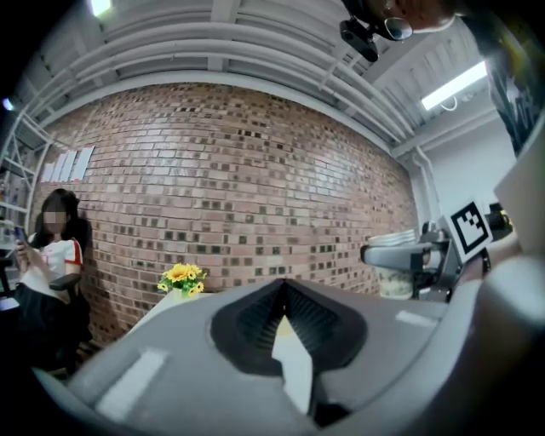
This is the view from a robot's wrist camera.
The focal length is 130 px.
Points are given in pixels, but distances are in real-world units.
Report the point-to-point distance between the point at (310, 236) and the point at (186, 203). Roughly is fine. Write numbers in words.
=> seventy-four centimetres
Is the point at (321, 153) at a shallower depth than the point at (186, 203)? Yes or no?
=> no
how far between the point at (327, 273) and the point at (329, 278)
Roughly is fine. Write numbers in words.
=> four centimetres
